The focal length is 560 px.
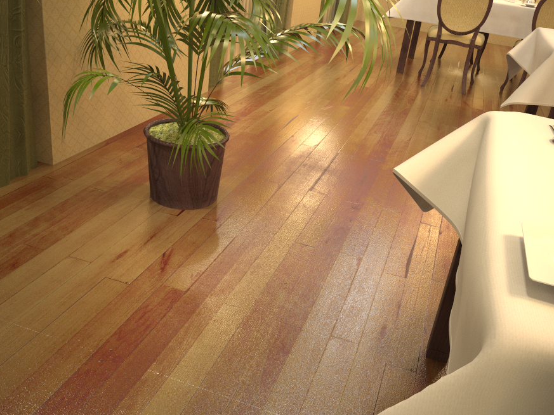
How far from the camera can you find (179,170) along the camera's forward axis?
2255mm

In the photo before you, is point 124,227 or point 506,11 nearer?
point 124,227

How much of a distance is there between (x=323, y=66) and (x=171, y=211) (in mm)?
3323

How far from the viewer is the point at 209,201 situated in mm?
2393

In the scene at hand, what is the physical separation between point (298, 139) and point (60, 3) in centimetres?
147

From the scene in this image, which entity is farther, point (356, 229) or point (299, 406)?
point (356, 229)

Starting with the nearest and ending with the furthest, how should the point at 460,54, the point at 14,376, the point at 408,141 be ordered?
the point at 14,376, the point at 408,141, the point at 460,54

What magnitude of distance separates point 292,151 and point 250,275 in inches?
50.9

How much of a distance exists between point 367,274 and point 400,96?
111 inches

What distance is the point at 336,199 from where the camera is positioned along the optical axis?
2612mm

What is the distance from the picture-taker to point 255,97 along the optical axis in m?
4.01

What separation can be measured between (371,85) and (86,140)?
2.74m

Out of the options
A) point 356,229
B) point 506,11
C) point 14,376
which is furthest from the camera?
point 506,11

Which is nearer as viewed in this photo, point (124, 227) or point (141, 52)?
point (124, 227)

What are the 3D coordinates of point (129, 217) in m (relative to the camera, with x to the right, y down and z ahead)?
(-0.58, 0.04, 2.24)

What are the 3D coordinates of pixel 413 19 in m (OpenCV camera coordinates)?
(1.26, -1.74, 5.15)

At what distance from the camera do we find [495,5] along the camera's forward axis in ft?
16.1

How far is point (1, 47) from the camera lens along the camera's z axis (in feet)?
7.10

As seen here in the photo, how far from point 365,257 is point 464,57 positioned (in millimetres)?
5324

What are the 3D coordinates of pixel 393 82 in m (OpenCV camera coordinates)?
(1.04, -1.13, 5.02)

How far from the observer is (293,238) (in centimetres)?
224

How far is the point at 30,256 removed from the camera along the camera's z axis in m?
1.91

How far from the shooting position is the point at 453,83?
5.26 m
